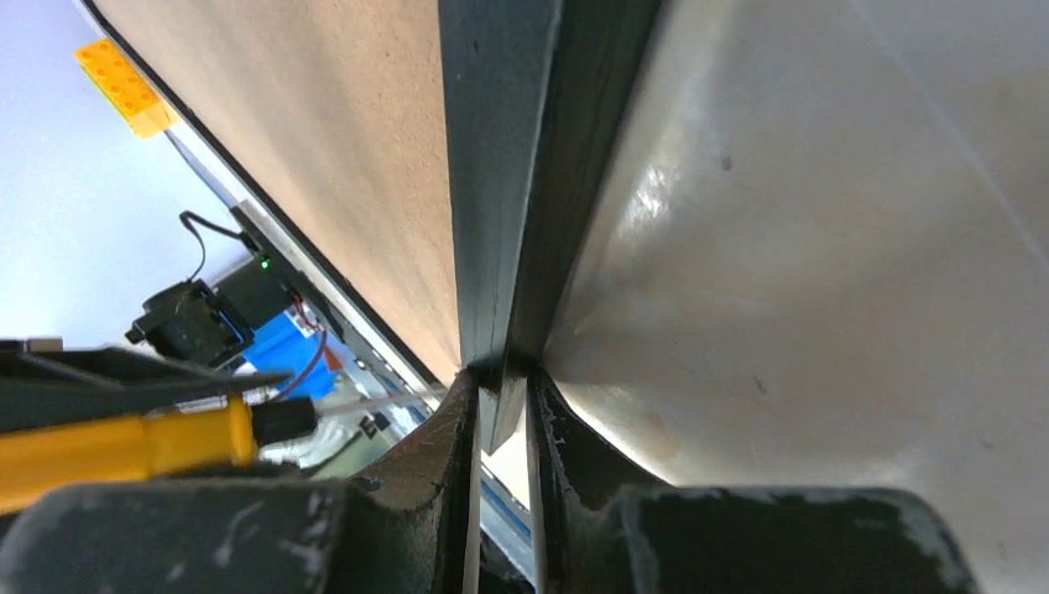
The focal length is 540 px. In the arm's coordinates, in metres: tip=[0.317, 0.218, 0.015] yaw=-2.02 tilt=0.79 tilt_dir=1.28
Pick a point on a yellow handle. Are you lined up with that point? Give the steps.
Yellow handle: at (132, 448)
Where the gripper would land if it went straight down: (510, 374)
Offset right in the image: about -0.046 m
Offset up in the image: about 0.009 m (measured parallel to the ground, though from here the point appears below the landing spot)
Image right, in the arm's axes = (cos(yaw), sin(yaw)) = (cos(-2.02), sin(-2.02)) = (-0.434, -0.901)
Image up, in the arm's axes = (-sin(yaw), cos(yaw)) = (0.901, -0.434)
Move = offset right * image right + offset up * image up = -0.046 * (-0.434, -0.901) + 0.009 * (0.901, -0.434) = (0.028, 0.038) m
Goal = tip + move = (0.317, 0.218) + (0.028, 0.038) = (0.345, 0.256) m
Distance to move = sqrt(0.028^2 + 0.038^2) = 0.047 m
Lined up (within 0.02 m)? 0.047 >= 0.02, so no
